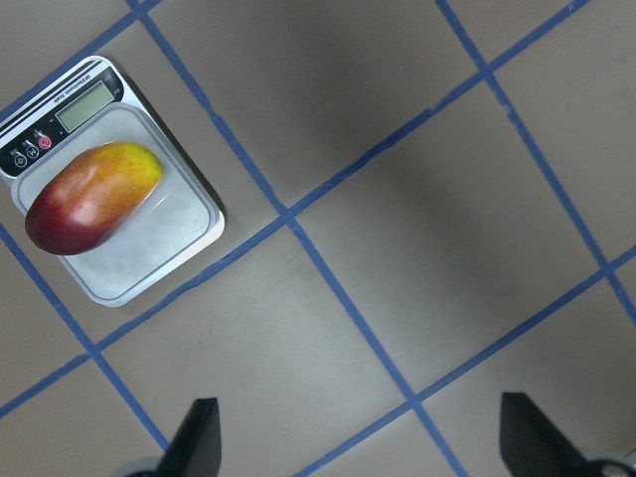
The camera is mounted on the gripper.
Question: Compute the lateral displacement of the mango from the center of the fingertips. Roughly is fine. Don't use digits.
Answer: left by twenty-one centimetres

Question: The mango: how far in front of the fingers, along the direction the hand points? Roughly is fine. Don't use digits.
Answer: twenty-one centimetres

